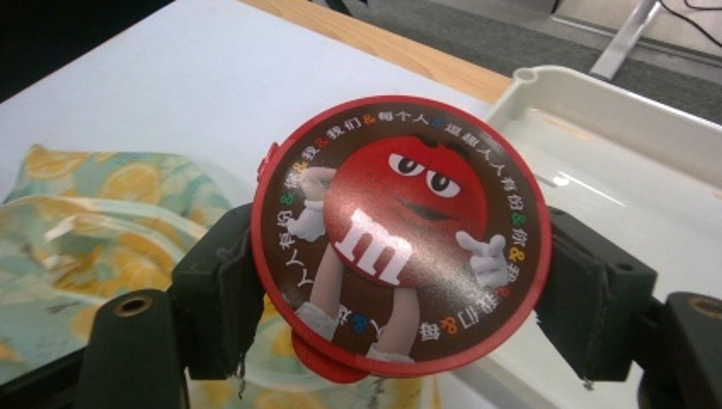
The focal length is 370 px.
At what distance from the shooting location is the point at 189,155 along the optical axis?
11.76 inches

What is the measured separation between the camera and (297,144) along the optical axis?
0.087 m

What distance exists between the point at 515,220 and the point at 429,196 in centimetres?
1.9

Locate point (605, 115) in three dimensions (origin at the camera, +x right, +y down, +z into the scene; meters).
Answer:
(0.173, -0.063, 0.259)

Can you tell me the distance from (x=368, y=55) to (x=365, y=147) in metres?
0.284

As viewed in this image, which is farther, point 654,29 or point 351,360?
point 654,29

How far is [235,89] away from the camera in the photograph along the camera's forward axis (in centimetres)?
33.8

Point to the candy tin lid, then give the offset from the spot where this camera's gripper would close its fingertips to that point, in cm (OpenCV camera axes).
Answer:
(401, 232), offset (0.0, 0.0, -3.2)

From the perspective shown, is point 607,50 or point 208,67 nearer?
point 208,67

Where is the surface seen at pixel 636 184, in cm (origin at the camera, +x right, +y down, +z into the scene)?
(18.5, -1.3, 24.7)

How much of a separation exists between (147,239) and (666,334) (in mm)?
217

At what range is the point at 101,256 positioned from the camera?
20.6cm

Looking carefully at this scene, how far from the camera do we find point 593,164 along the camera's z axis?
0.848ft

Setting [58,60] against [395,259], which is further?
[58,60]

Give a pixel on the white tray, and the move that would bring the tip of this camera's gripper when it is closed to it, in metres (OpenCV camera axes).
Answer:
(632,144), offset (0.183, -0.049, 0.147)

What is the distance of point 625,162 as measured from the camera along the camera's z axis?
10.13 inches

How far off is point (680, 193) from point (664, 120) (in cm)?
4.9

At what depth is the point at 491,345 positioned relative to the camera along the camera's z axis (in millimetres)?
72

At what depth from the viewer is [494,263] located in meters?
0.078
